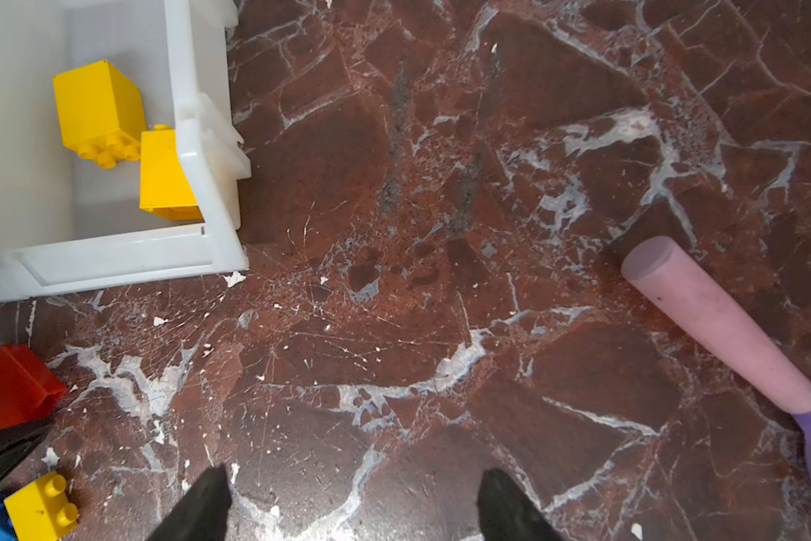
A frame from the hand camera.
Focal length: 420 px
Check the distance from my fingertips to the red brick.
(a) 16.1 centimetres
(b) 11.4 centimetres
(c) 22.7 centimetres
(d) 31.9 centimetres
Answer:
c
